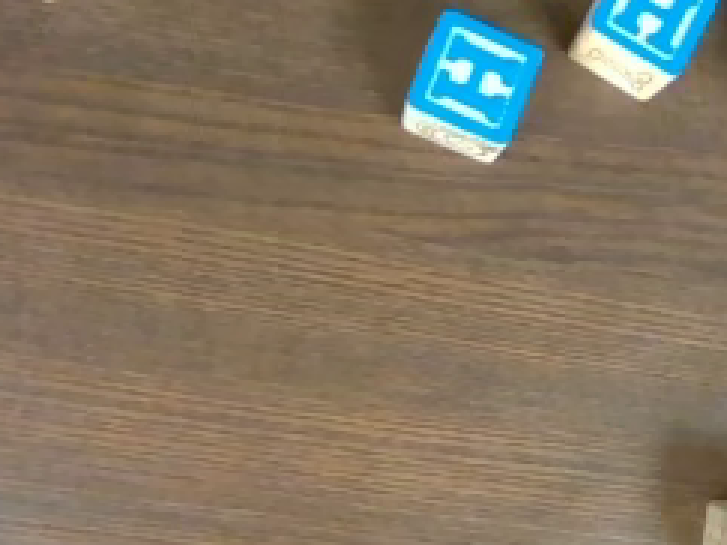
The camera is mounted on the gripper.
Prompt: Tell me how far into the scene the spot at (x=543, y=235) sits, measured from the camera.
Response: roughly 29.7 centimetres

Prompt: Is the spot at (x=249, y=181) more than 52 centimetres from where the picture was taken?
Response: no

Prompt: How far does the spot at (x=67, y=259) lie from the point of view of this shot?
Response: roughly 29.7 centimetres

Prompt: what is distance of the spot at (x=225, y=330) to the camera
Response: roughly 29.5 centimetres

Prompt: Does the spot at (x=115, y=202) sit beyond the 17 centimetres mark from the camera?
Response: yes

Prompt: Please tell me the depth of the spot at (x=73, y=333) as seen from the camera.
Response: roughly 29.6 centimetres

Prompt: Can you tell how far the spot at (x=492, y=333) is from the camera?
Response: roughly 29.5 centimetres

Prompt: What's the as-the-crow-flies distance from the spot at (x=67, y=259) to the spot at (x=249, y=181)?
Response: roughly 5.5 centimetres

